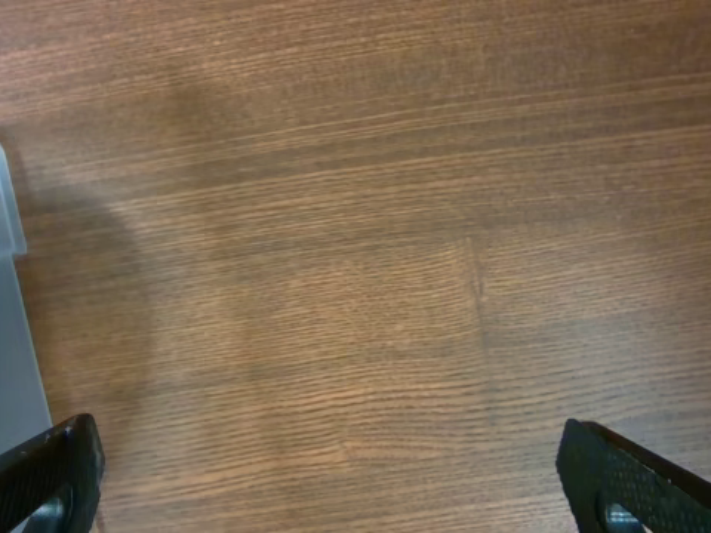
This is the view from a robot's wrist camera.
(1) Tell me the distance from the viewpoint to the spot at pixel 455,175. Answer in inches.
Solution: About 9.8 inches from the camera.
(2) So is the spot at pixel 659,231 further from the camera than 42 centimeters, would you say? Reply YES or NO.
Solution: NO.
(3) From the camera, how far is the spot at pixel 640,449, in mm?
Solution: That's 79 millimeters.
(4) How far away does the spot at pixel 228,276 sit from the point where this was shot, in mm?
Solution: Close to 241 millimeters.
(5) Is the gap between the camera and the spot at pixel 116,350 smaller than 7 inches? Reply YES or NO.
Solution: NO.
